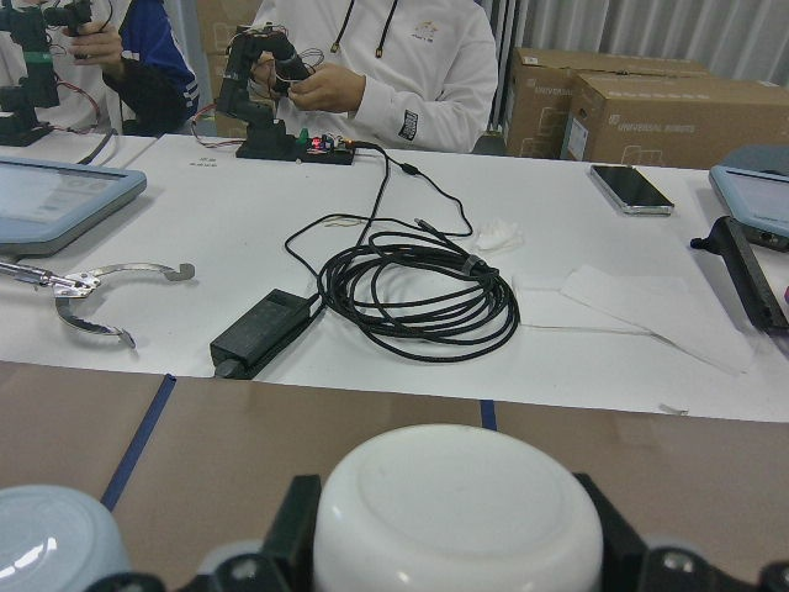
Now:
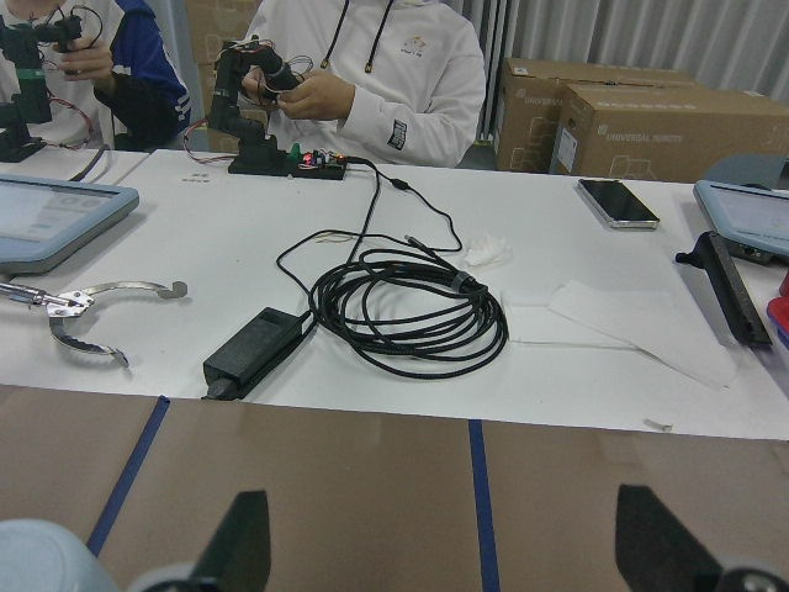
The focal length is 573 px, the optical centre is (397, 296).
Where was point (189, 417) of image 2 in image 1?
[196, 395]
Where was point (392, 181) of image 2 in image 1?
[402, 166]
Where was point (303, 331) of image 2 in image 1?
[312, 313]
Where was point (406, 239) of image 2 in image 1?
[416, 223]
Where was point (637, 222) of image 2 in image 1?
[651, 208]
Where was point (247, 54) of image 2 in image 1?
[259, 39]
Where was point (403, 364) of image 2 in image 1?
[413, 347]
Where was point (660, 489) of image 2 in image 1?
[679, 470]
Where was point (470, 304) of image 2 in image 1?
[481, 287]
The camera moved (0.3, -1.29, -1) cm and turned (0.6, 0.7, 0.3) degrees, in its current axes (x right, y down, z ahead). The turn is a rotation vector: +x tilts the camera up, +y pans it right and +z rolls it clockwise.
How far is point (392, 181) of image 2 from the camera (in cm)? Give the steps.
Match in image 1: (402, 166)
Lens distortion: small
Without the rotation = (402, 166) rotated by (-0.6, -0.7, -0.3) degrees = (394, 172)
Shift in y = 172 − 181 = -9 px, too small to triangulate
Depth by eye ≈ 97.3 cm
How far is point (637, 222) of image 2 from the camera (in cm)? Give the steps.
Match in image 1: (651, 208)
Lens distortion: small
Without the rotation = (651, 208) rotated by (-0.6, -0.7, -0.3) degrees = (642, 213)
Shift in y = 213 − 222 = -9 px, too small to triangulate
Depth by eye ≈ 87.6 cm
